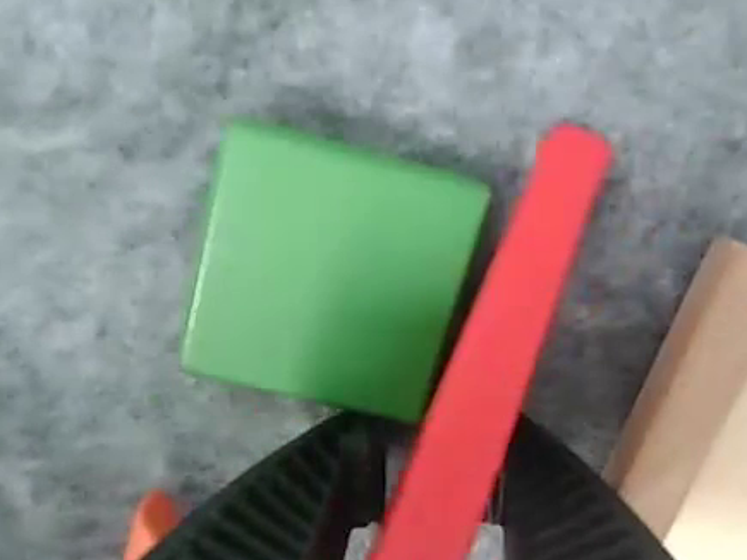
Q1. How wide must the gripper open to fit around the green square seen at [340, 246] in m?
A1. 0.033 metres

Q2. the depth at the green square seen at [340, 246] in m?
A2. 0.098 metres

